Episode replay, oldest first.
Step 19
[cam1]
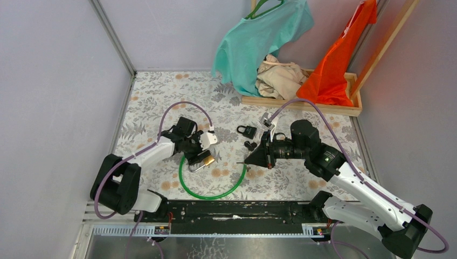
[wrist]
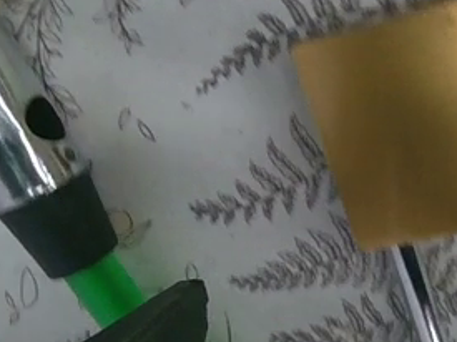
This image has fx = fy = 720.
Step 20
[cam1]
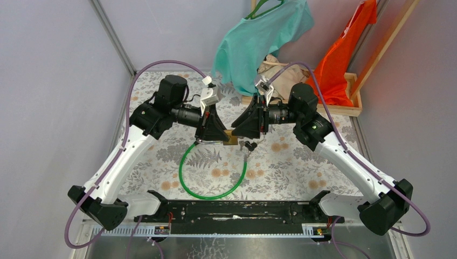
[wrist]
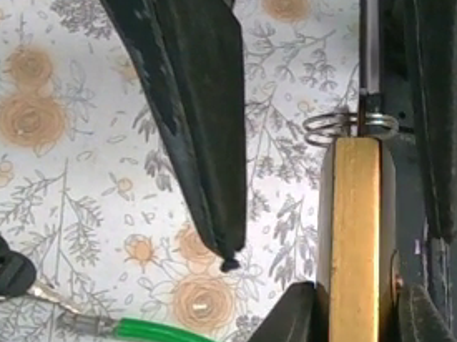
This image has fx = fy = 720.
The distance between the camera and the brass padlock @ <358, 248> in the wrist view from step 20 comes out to 4.8 in.
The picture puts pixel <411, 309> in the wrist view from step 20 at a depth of 4.7 in.
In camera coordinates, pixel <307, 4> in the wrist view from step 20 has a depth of 23.6 in.
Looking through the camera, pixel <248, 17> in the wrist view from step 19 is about 6.0 in away.
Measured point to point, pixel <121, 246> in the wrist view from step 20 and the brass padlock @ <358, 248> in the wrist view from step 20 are 15.1 in apart.
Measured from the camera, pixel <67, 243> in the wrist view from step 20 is 19.3 in away.
